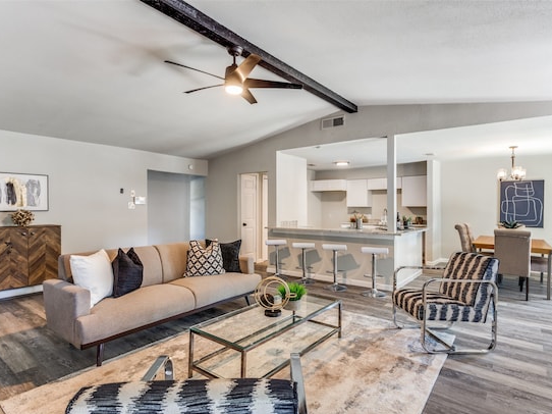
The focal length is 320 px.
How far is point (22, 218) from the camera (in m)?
4.621
